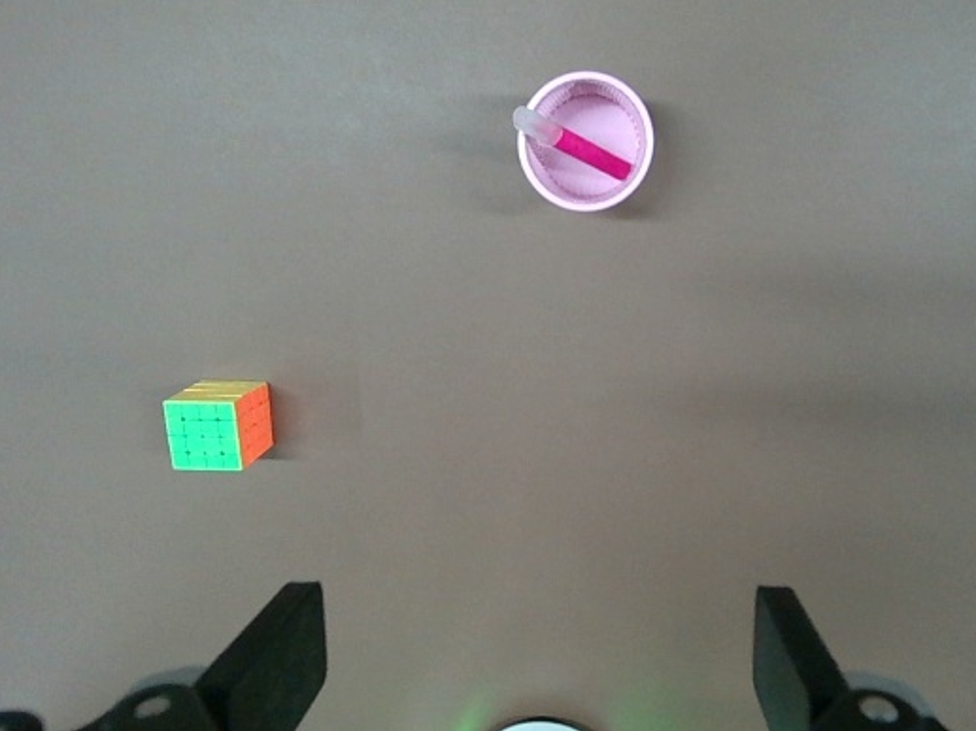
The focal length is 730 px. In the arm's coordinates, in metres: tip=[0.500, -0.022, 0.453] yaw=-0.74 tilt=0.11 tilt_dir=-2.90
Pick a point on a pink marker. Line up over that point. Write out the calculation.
Pink marker: at (544, 129)
Going straight down, the gripper lands at: (605, 330)
Error right in the image ≈ -0.034 m
Error up in the image ≈ 0.149 m
Image right, in the arm's axes = (cos(yaw), sin(yaw)) = (cos(-0.74), sin(-0.74)) = (0.738, -0.674)
Image up, in the arm's axes = (-sin(yaw), cos(yaw)) = (0.674, 0.738)
Move = error right · image right + error up · image up = -0.034 · (0.738, -0.674) + 0.149 · (0.674, 0.738) = (0.075, 0.133) m
New position = tip + move = (0.500, -0.022) + (0.075, 0.133) = (0.575, 0.111) m
Length of the move = √(0.075² + 0.133²) = 0.153 m
Lined up before moving (within 0.02 m)? 0.153 ≥ 0.02, so no
